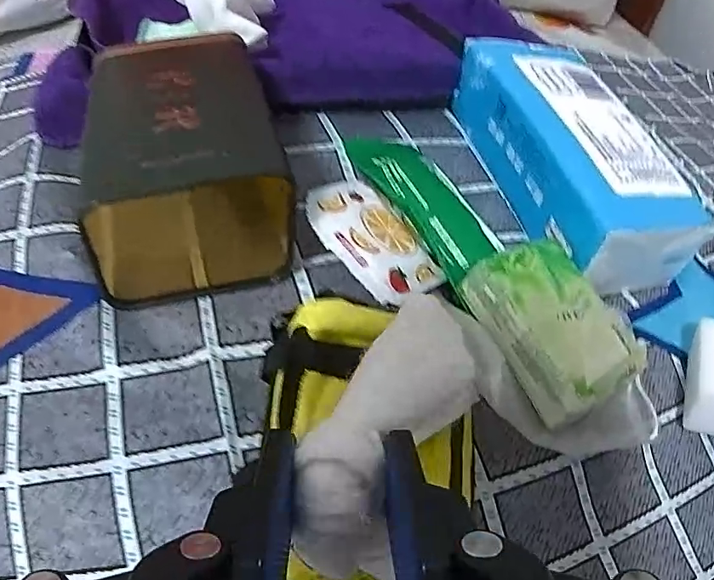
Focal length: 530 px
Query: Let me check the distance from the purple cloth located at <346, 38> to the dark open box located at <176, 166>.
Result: My estimate is 25.3 cm.
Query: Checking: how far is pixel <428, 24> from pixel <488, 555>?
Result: Somewhere around 43.7 cm.
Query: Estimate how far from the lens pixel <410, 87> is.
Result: Approximately 30.6 cm.
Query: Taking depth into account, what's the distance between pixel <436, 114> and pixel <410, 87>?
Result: Roughly 3.0 cm.
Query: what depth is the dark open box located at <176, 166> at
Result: Maybe 17.3 cm.
